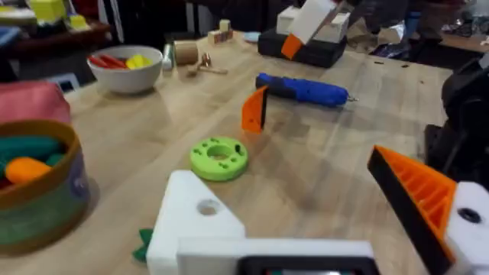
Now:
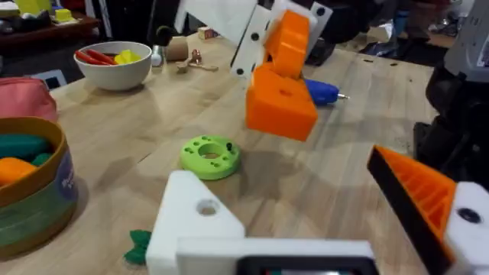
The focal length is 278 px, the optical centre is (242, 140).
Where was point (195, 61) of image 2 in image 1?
[205, 64]
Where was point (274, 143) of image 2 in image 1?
[282, 145]
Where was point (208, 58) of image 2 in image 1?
[218, 62]
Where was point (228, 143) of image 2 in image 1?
[237, 145]
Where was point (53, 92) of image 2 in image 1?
[67, 96]
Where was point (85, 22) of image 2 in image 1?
[98, 28]
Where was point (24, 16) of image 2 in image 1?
[40, 23]
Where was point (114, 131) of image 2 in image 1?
[125, 133]
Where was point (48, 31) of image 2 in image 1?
[63, 37]
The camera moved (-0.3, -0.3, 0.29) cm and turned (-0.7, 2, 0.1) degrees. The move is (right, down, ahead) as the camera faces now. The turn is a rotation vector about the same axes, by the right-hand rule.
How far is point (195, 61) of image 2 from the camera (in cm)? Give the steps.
Same point in image 1: (205, 64)
Lens distortion: small
With the camera's turn undone = (205, 64) rotated by (0.7, -2, -0.1) degrees = (195, 60)
Parallax in y = 60 - 61 = -1 px, too small to triangulate
Estimated depth ≈ 75.1 cm
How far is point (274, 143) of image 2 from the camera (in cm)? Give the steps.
Same point in image 1: (282, 145)
Lens distortion: small
With the camera's turn undone = (282, 145) rotated by (0.7, -2, -0.1) degrees = (272, 142)
Parallax in x = 272 - 274 = -2 px, too small to triangulate
Estimated depth ≈ 47.5 cm
